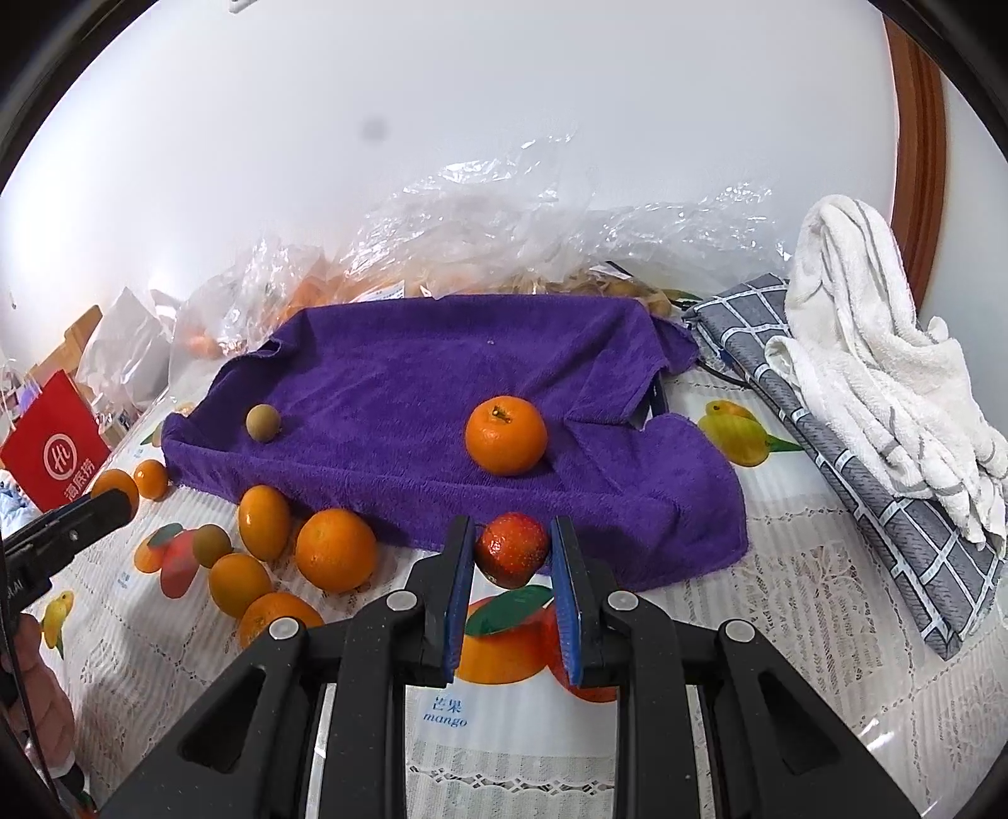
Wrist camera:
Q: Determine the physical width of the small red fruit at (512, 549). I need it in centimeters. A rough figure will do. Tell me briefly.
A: 2 cm or so.
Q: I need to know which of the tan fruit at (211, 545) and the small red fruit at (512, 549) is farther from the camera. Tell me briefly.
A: The tan fruit.
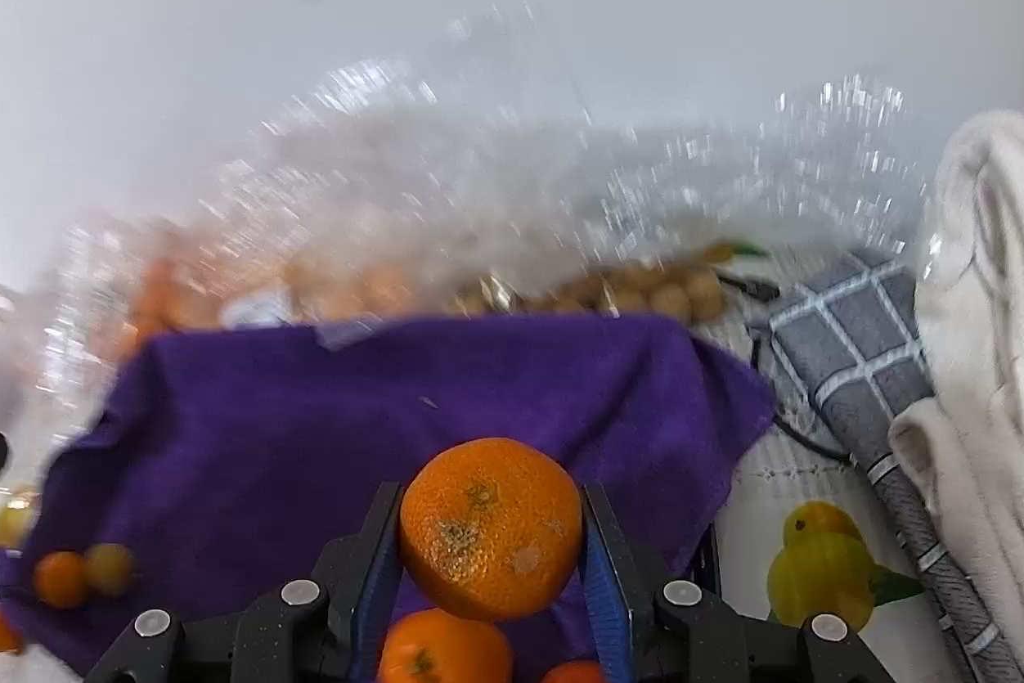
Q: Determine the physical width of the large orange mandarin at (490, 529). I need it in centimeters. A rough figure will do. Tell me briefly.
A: 4 cm or so.
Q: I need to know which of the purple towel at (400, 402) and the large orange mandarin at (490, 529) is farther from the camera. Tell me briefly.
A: The purple towel.
